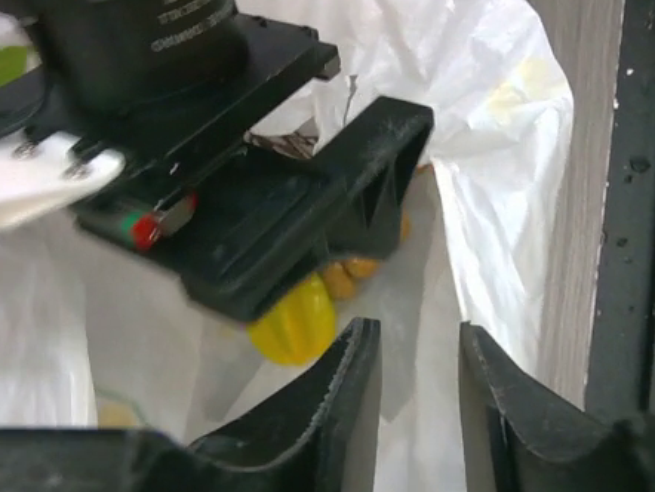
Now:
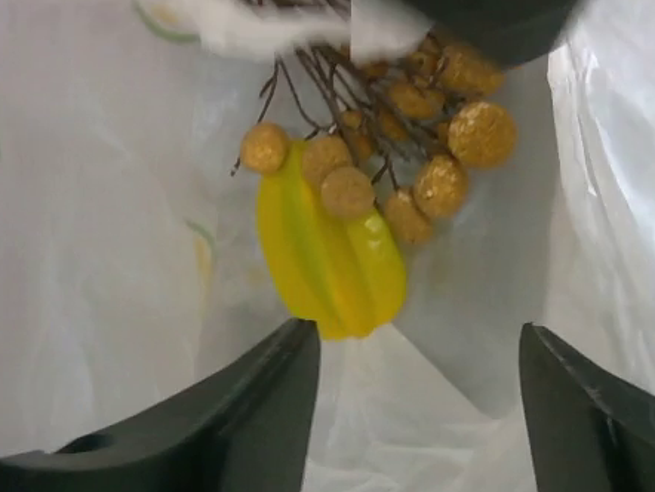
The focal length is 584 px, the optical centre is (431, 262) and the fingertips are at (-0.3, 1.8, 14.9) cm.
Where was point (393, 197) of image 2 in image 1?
[330, 266]
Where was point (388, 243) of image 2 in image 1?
[325, 297]
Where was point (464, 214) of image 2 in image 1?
[375, 280]
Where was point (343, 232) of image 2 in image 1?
[297, 292]
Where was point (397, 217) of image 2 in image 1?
[332, 278]
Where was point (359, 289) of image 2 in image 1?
[304, 331]
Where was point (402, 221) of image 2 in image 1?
[335, 281]
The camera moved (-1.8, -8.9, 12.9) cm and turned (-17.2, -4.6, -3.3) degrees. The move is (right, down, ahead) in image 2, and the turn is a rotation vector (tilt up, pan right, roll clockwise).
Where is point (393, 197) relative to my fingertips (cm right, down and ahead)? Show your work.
Match in image 1: (330, 266)
Lens distortion: small
Corrected for the turn = (330, 266) rotated by (17.2, 4.6, 3.3) degrees = (380, 82)
Shift in y = 82 - 197 = -115 px
Pixels from centre = 82 - 262 = -180 px
Depth = (focal length * move down - pixels from centre * move ahead) / shift = (584 * (-8.9) - (-180) * 12.9) / (-115) = (-5197.6 - (-2322)) / (-115) = -2875.6 / (-115) = 25.0 cm
Right of the camera = (x - centre x) * depth / focal length = (393 - 431) * 25.0 / 584 = -1.6 cm
Down from the camera = (y - centre y) * depth / focal length = (197 - 262) * 25.0 / 584 = -2.8 cm
Offset = (right, down, depth) - fingertips = (-1.6, -2.8, 25.0) - (-0.3, 1.8, 14.9) = (-1.3, -4.6, 10.1) cm
Between the fingers? no
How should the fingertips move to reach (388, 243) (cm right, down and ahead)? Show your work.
Match in image 1: (325, 297)
Lens distortion: small
Corrected for the turn = (325, 297) rotated by (17.2, 4.6, 3.3) degrees = (374, 114)
Shift in y = 114 - 243 = -129 px
Pixels from centre = 114 - 262 = -148 px
Depth = (focal length * move down - pixels from centre * move ahead) / shift = (584 * (-8.9) - (-148) * 12.9) / (-129) = (-5197.6 - (-1909.2)) / (-129) = -3288.4 / (-129) = 25.5 cm
Right of the camera = (x - centre x) * depth / focal length = (388 - 431) * 25.5 / 584 = -1.9 cm
Down from the camera = (y - centre y) * depth / focal length = (243 - 262) * 25.5 / 584 = -0.8 cm
Offset = (right, down, depth) - fingertips = (-1.9, -0.8, 25.5) - (-0.3, 1.8, 14.9) = (-1.6, -2.6, 10.6) cm
Between the fingers? no
